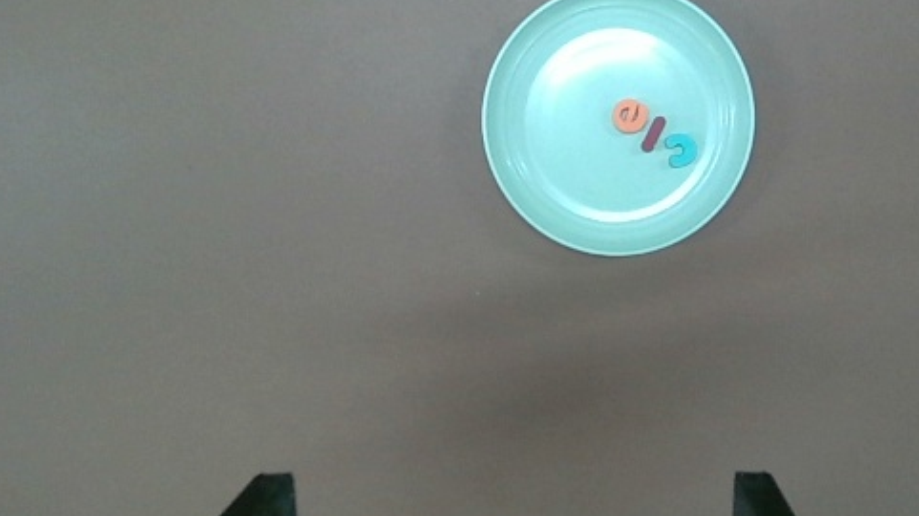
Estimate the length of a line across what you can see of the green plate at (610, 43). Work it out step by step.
Real size ≈ 19.7 cm
Opposite edges: (482, 119), (753, 119)
Size in pixels = 753 - 482 = 271 px
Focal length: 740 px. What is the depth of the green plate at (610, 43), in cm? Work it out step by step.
Distance = focal length · real size / size in pixels = 740 · 19.7 / 271 = 53.8 cm
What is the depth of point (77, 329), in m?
0.585
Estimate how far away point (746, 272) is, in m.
0.576
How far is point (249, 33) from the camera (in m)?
0.554
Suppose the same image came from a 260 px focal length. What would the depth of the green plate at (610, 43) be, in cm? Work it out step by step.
Distance = focal length · real size / size in pixels = 260 · 19.7 / 271 = 18.9 cm
